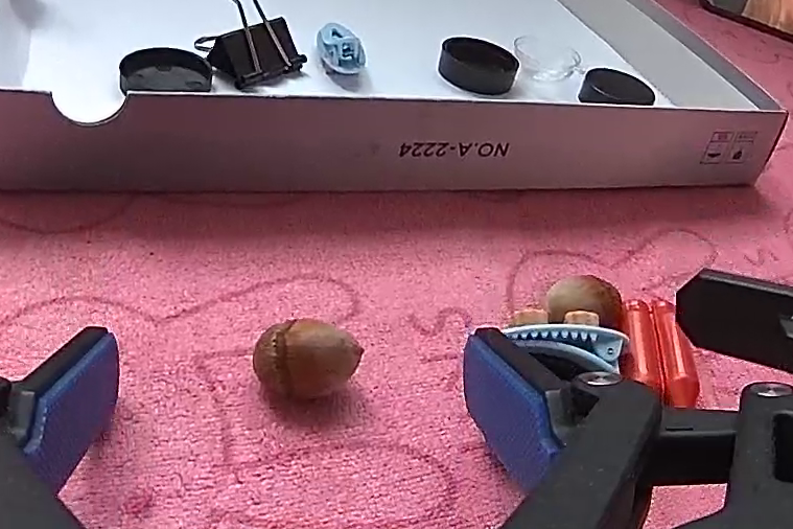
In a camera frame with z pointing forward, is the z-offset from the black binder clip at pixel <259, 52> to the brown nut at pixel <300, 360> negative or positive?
negative
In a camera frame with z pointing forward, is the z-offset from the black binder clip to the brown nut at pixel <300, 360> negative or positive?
negative
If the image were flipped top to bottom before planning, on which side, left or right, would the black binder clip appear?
left
